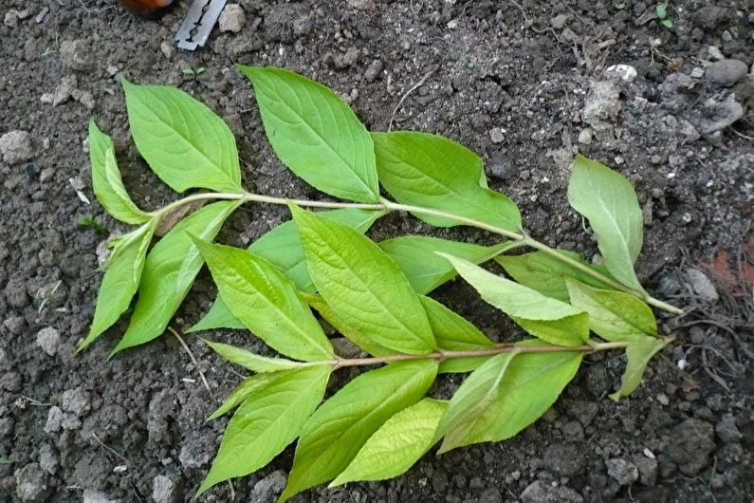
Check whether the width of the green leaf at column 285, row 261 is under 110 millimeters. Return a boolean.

true

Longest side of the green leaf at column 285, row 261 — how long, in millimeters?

152 millimeters

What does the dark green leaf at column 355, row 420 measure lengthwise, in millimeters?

134 millimeters

